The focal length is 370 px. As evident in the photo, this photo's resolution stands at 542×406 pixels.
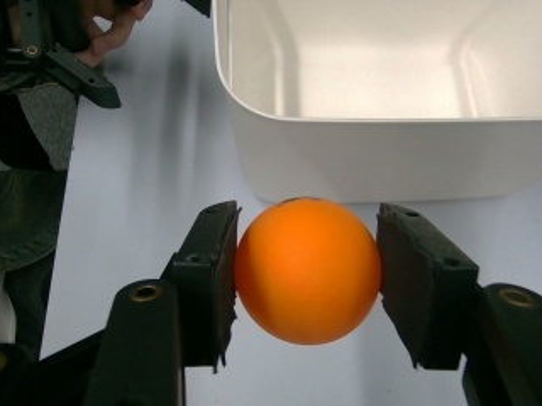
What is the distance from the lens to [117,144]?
331 millimetres

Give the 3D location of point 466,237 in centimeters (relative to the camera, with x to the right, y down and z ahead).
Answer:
(16.5, 2.9, 31.0)

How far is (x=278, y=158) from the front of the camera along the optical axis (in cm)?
21.9

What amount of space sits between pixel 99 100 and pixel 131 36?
0.655 ft

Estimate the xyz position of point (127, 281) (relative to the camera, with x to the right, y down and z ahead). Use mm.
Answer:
(-114, 63, 292)

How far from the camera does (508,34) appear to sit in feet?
1.07

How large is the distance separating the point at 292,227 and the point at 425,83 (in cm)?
33.5

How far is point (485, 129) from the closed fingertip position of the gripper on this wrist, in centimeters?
13.2

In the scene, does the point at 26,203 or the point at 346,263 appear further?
the point at 26,203

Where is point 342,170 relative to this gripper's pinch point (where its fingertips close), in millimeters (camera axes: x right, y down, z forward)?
(37, -28, 123)

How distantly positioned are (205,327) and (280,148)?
0.491 ft

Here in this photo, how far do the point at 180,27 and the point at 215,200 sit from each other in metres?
0.19

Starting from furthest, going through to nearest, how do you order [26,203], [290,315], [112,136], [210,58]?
[26,203] → [210,58] → [112,136] → [290,315]

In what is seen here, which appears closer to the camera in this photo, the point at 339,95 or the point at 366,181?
the point at 366,181

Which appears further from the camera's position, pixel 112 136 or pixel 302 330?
pixel 112 136

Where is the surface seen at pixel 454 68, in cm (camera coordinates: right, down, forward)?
(18.2, -13.4, 36.3)

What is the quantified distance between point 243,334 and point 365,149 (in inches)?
6.59

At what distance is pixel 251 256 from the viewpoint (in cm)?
8.2

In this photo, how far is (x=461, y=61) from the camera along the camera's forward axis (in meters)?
0.36

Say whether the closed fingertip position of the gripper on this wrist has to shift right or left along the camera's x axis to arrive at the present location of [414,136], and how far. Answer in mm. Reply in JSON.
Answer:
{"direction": "right", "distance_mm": 66}

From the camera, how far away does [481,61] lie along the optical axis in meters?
0.35

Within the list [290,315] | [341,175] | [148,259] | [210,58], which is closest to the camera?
[290,315]

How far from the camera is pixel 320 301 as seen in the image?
7.4 centimetres

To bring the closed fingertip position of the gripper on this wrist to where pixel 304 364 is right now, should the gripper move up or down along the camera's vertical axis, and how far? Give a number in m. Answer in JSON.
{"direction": "down", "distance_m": 0.114}

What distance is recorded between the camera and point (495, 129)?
0.611 ft

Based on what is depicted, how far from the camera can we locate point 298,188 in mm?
270
